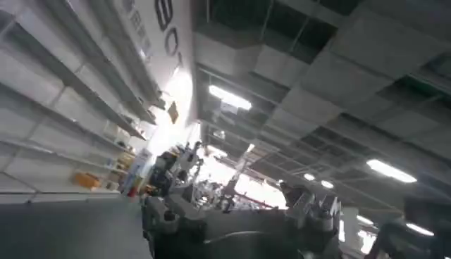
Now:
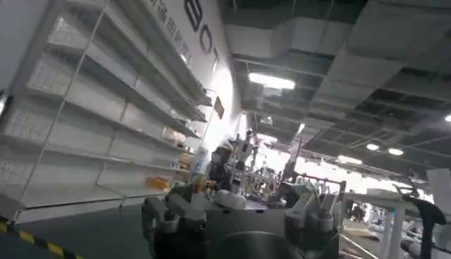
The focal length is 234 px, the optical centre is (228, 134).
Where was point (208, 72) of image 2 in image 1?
[168, 75]
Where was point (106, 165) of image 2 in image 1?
[21, 153]
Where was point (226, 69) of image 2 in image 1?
[188, 76]
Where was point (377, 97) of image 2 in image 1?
[319, 133]
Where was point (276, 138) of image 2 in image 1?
[226, 153]
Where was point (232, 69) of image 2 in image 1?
[194, 77]
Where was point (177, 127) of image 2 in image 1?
[122, 124]
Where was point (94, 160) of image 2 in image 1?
[6, 143]
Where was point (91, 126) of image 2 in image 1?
[10, 104]
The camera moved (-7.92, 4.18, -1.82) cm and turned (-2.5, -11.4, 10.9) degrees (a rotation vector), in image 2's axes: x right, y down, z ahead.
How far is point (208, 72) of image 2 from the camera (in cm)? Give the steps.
In image 1: (168, 75)
Lens distortion: small
Without the rotation = (168, 75) rotated by (2.5, 11.4, -10.9) degrees = (204, 74)
Disparity in x = 204 - 208 = -4 px, too small to triangulate
Depth ≈ 465.3 cm
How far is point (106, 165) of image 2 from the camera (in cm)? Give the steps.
In image 1: (21, 153)
Lens distortion: small
Without the rotation = (21, 153) rotated by (2.5, 11.4, -10.9) degrees = (98, 170)
Disparity in x = 98 - 106 = -8 px, too small to triangulate
Depth ≈ 240.8 cm
